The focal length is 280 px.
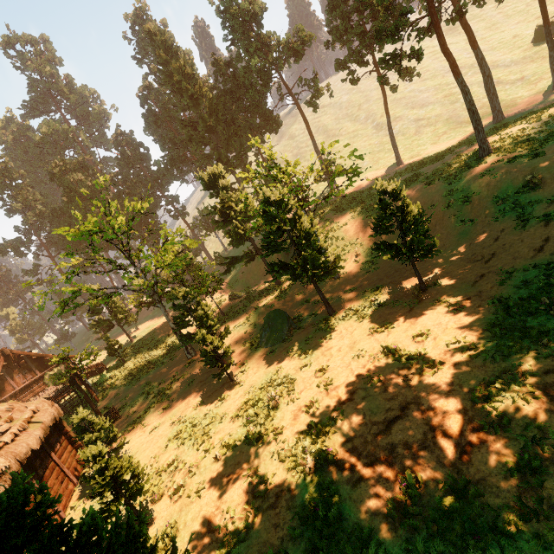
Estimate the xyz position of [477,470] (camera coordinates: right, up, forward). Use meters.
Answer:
(4.67, -4.50, 6.45)

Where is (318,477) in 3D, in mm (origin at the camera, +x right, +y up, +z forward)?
(1263, -6031, 8336)

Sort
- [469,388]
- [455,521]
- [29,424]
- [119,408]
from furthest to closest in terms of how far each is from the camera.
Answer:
1. [119,408]
2. [29,424]
3. [469,388]
4. [455,521]

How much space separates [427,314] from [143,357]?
90.4 feet

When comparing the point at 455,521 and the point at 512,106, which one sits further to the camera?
the point at 512,106

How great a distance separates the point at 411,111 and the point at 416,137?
390 inches

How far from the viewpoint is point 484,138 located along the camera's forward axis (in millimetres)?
20656

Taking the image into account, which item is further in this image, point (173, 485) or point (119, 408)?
point (119, 408)

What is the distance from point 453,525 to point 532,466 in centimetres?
214

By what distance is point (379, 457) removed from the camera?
7938 millimetres

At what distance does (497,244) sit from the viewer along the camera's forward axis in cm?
1491

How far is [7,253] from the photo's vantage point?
169 feet

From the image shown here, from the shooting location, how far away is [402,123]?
4612 cm

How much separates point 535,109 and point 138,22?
60.9 m

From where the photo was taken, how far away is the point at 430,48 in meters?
64.6

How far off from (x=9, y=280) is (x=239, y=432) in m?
79.1

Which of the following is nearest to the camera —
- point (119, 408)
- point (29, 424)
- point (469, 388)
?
point (469, 388)

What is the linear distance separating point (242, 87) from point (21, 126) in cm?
5896

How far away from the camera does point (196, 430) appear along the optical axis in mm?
13664

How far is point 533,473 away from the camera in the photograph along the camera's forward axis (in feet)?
19.4

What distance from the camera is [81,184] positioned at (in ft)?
156

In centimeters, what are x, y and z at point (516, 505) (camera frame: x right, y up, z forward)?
(484, -461, 560)

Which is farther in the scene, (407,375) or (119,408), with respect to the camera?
(119,408)
